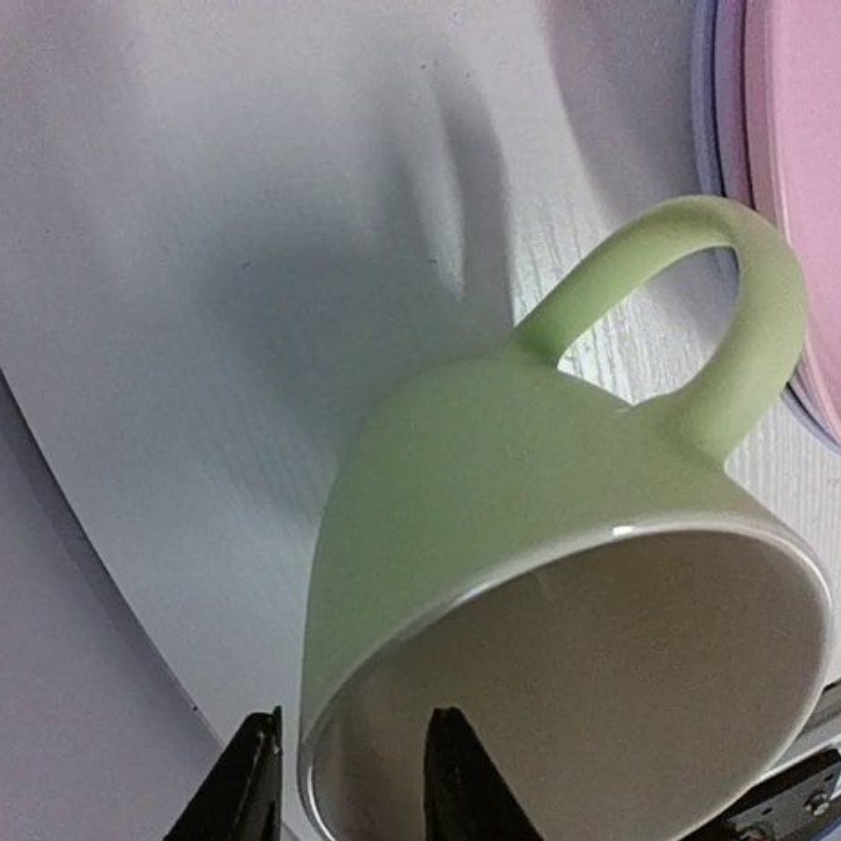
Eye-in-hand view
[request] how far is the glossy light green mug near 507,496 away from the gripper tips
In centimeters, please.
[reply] 5.1
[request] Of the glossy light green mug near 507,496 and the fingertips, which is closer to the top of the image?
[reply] the glossy light green mug near 507,496
